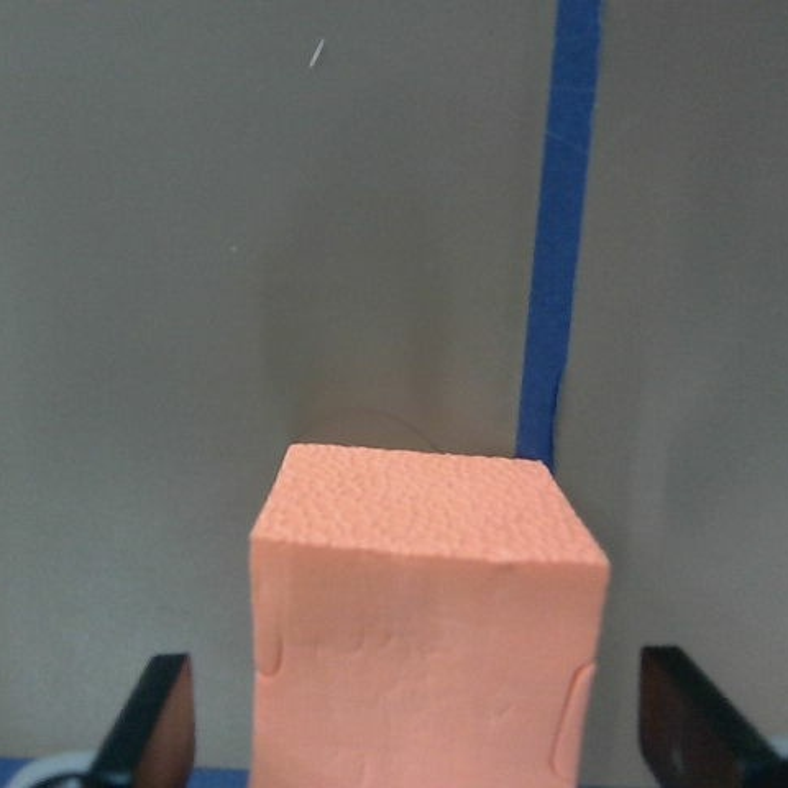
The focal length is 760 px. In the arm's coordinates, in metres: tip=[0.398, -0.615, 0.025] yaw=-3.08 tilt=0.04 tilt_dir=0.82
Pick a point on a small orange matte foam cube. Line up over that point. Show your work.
Small orange matte foam cube: pixel (429, 586)
Spot straight below the gripper: (411, 671)
Error right in the image ≈ 0.002 m
Error up in the image ≈ 0.032 m
Image right, in the arm's axes = (cos(yaw), sin(yaw)) = (cos(-3.08), sin(-3.08)) = (-0.998, -0.062)
Image up, in the arm's axes = (-sin(yaw), cos(yaw)) = (0.062, -0.998)
Move = error right × image right + error up × image up = 0.002 × (-0.998, -0.062) + 0.032 × (0.062, -0.998) = (0.000, -0.032) m
New position = tip + move = (0.398, -0.615) + (0.000, -0.032) = (0.398, -0.647) m
Length of the move = √(0.000² + (-0.032)²) = 0.032 m
Already lined up (within 0.02 m)? 0.032 ≥ 0.02, so no
